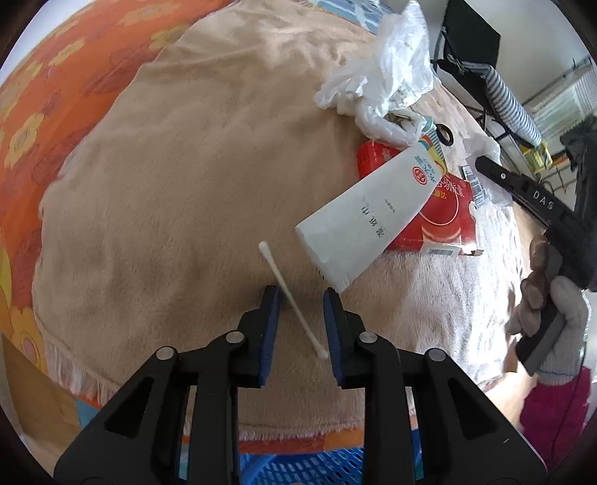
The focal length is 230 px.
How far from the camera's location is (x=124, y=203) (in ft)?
0.324

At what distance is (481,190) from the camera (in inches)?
9.86

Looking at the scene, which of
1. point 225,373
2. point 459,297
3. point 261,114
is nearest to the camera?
point 225,373

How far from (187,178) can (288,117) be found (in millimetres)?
85

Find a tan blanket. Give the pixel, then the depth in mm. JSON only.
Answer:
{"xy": [168, 186], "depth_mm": 110}

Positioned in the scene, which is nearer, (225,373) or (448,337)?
(225,373)

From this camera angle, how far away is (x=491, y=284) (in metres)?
0.211

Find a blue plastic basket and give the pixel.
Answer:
(309, 466)

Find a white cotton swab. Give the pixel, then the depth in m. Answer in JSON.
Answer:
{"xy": [291, 298], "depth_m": 0.122}

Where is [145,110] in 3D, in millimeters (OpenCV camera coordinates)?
(-108, -88, 116)

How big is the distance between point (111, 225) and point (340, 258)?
122mm

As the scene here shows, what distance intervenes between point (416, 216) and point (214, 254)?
5.25 inches

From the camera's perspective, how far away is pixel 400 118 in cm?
15.1

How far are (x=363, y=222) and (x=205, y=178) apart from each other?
0.295ft

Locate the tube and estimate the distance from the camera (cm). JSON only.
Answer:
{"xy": [366, 220], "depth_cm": 11.6}

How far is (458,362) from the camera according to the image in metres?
0.163

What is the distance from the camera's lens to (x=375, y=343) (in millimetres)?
73

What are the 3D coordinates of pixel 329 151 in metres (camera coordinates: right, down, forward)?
(0.021, -0.061, 0.156)

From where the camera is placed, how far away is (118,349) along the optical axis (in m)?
0.083

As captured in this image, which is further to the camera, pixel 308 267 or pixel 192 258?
pixel 308 267

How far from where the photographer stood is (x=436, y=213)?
0.159m
